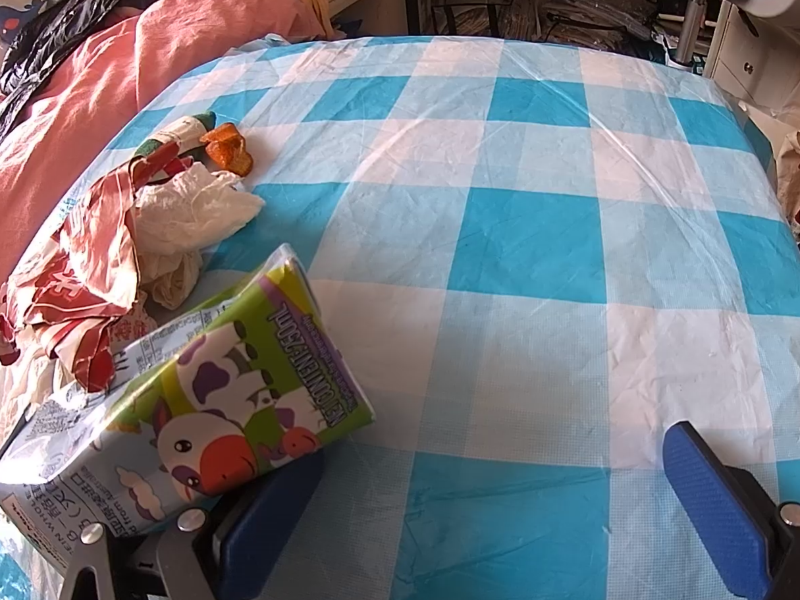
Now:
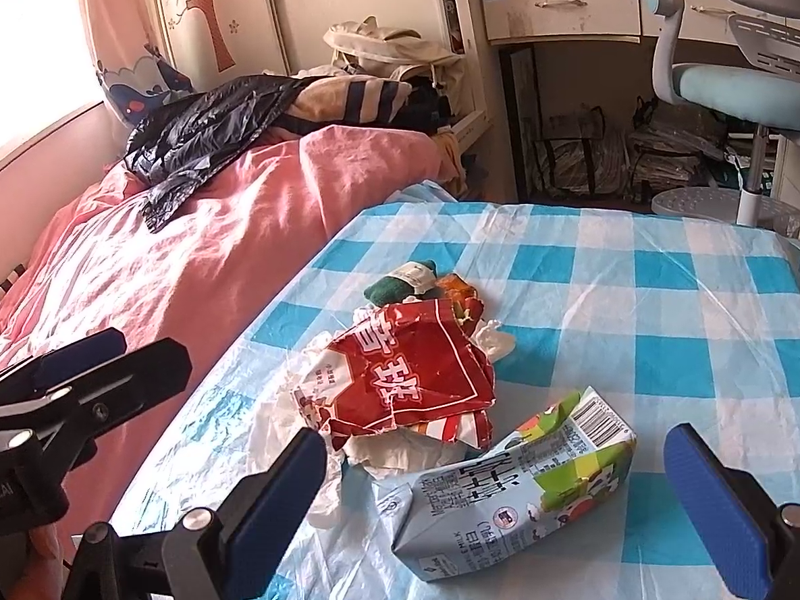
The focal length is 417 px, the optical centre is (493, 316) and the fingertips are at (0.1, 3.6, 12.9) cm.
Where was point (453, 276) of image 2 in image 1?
[225, 126]
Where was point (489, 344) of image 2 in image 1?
[210, 213]
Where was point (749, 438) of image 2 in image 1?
[671, 388]
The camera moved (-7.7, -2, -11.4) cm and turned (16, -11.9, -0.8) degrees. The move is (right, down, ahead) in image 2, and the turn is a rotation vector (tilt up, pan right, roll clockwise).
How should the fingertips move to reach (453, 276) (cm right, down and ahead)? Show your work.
In image 1: (225, 126)
Lens distortion: too large to triangulate
Estimated depth ≈ 35.3 cm
Right of the camera = (x - centre x) * depth / focal length = (453 - 493) * 35.3 / 417 = -3.4 cm
Down from the camera = (y - centre y) * depth / focal length = (276 - 316) * 35.3 / 417 = -3.4 cm
From the fingertips = (right, down, depth) - fingertips = (-3.4, -3.4, 35.3) - (0.1, 3.6, 12.9) = (-3.5, -7.0, 22.4) cm
Is that point where the fingertips would close? no
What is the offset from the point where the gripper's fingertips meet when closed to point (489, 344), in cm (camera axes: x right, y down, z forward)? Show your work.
In image 1: (210, 213)
Lens distortion: too large to triangulate
Estimated depth ≈ 27.3 cm
Right of the camera = (x - centre x) * depth / focal length = (489 - 493) * 27.3 / 417 = -0.3 cm
Down from the camera = (y - centre y) * depth / focal length = (344 - 316) * 27.3 / 417 = 1.8 cm
From the fingertips = (right, down, depth) - fingertips = (-0.3, 1.8, 27.3) - (0.1, 3.6, 12.9) = (-0.4, -1.8, 14.4) cm
Is that point where the fingertips would close? no
